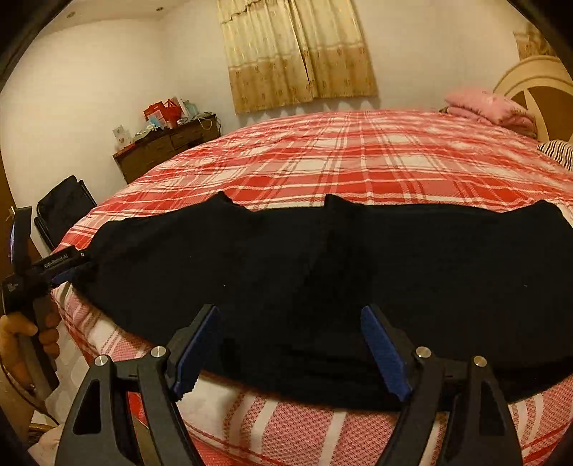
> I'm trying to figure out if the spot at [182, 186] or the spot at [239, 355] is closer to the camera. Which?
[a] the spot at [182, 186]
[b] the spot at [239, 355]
b
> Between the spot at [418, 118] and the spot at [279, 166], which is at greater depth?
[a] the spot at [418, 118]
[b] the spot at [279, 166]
a
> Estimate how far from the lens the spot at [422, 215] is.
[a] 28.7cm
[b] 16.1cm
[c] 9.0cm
b
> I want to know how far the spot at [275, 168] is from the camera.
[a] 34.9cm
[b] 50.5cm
a
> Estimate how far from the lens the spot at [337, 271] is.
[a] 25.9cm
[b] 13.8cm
b
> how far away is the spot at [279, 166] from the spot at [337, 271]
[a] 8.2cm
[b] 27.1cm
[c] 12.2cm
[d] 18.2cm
b
